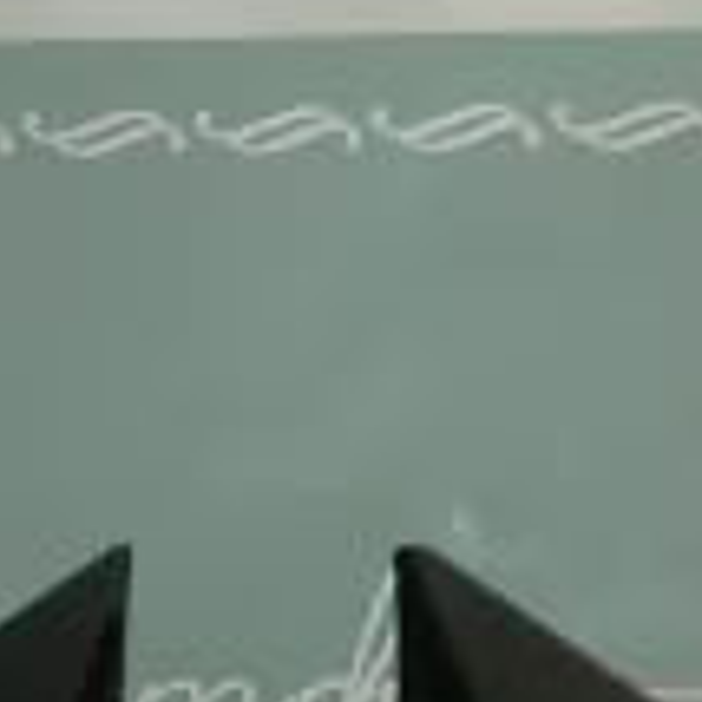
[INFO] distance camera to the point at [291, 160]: 0.31 m.
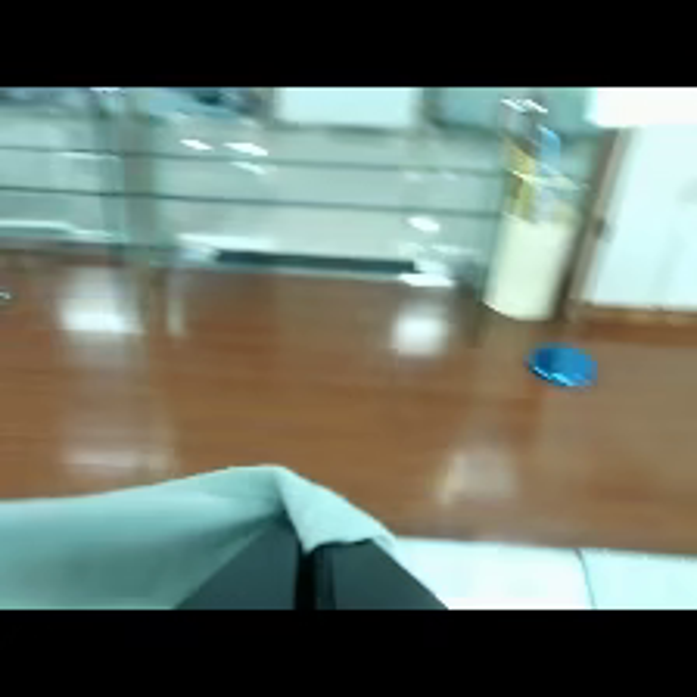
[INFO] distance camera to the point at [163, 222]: 1.37 m.
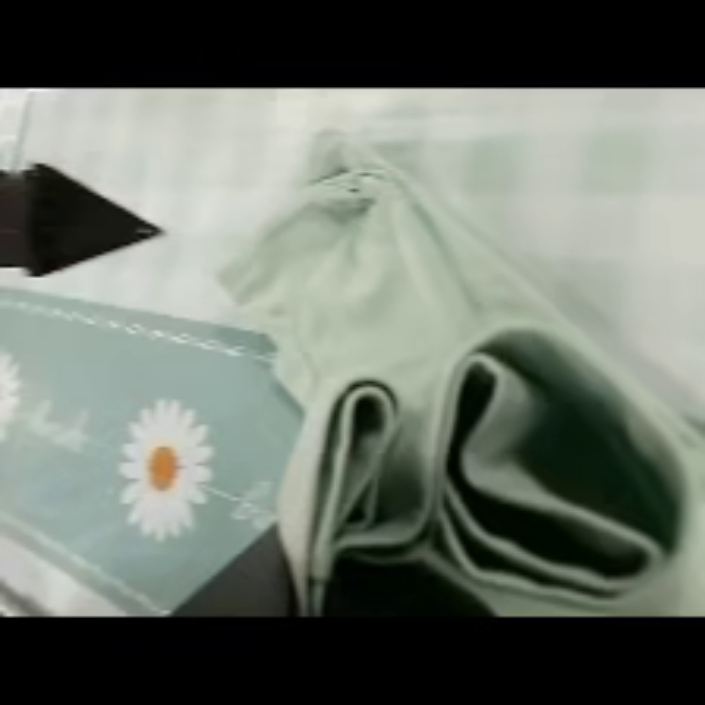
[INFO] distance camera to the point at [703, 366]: 0.36 m.
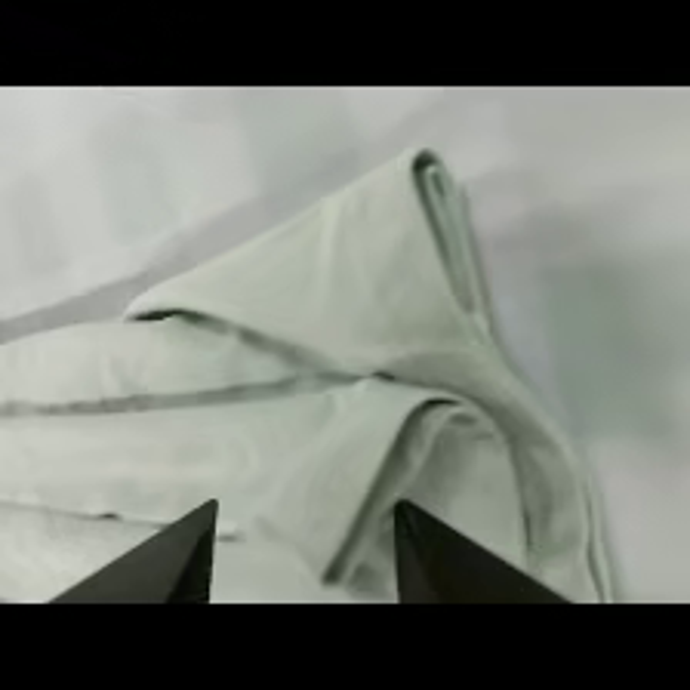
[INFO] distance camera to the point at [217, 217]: 0.24 m.
